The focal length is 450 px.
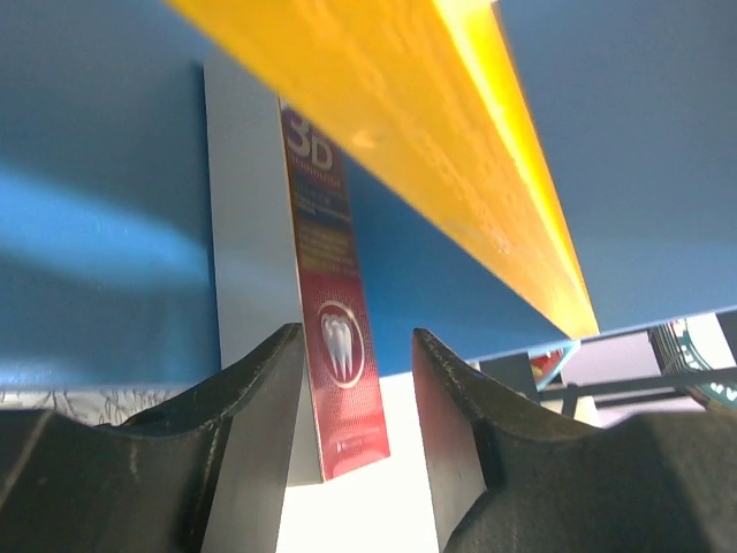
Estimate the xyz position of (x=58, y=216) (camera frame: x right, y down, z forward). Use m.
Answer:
(-0.093, -0.020, 0.138)

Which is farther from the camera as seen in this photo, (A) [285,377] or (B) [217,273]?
(B) [217,273]

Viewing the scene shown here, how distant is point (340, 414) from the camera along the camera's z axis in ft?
0.55

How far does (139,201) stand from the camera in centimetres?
16.6

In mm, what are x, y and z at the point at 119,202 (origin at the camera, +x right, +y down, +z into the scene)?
(-84, -28, 158)

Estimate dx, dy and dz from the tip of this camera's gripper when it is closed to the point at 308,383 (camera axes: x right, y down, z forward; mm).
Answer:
(-16, 18, 8)

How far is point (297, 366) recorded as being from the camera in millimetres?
133

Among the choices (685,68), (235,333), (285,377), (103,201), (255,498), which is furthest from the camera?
(685,68)

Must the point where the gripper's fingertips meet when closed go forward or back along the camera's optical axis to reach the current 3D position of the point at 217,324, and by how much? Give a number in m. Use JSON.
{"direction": "forward", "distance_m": 0.033}

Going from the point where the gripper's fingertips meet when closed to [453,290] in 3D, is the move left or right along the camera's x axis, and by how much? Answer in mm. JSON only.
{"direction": "right", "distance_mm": 50}

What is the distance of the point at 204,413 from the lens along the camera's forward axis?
77 mm

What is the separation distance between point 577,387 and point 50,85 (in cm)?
44.6

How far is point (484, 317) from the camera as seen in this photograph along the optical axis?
22.5 cm

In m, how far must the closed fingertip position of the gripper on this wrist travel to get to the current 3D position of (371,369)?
0.06

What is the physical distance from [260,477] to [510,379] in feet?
1.32

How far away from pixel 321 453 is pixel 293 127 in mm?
129

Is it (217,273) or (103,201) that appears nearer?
(103,201)

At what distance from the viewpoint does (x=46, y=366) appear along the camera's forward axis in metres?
0.12

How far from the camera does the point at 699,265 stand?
0.19m

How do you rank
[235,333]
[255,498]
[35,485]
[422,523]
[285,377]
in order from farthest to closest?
[422,523] → [235,333] → [285,377] → [255,498] → [35,485]

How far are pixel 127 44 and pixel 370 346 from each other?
0.525ft

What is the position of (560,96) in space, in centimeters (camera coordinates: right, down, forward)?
(10.5, -9.6, 23.3)

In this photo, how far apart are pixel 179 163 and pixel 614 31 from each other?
0.23 metres

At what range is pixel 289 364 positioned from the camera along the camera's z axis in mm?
120

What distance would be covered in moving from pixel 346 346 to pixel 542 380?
356 millimetres

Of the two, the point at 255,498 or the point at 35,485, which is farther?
the point at 255,498

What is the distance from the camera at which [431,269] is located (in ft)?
0.79
